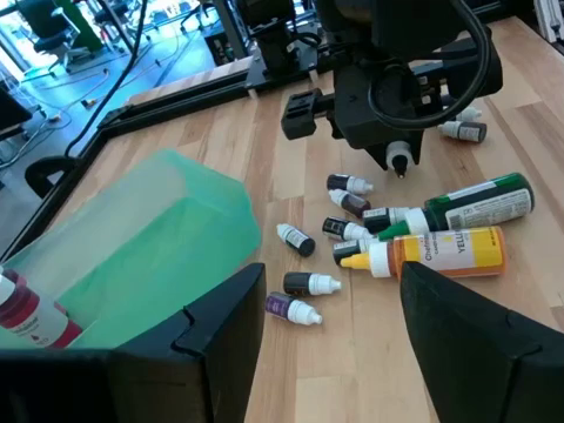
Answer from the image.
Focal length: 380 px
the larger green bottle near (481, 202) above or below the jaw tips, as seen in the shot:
above
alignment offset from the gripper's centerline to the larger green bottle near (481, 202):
right by 12.8 cm / down by 3.5 cm
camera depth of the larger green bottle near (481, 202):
29.2 cm
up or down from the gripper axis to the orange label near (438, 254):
down
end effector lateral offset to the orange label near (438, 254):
right by 8.8 cm
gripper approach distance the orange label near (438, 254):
14.9 cm
